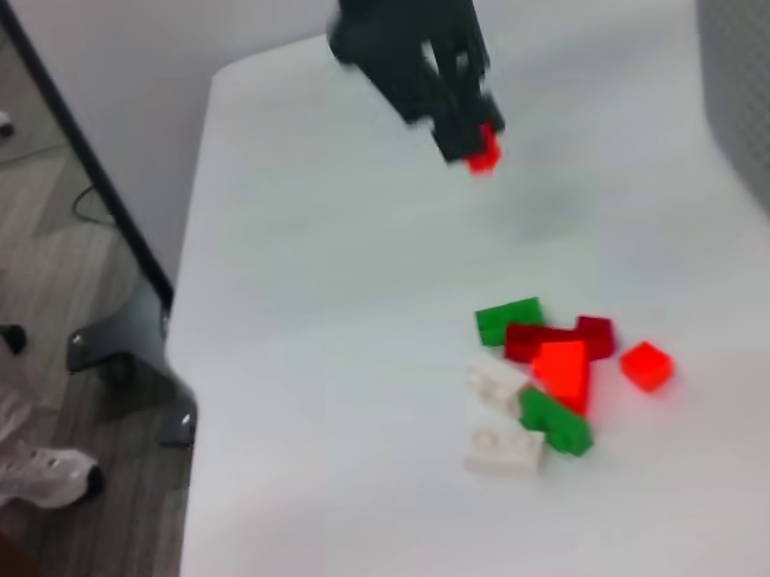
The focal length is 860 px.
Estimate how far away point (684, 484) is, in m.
0.325
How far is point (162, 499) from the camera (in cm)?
139.6
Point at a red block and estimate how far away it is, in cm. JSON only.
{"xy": [647, 365], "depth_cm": 35.7}
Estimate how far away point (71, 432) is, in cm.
159.0
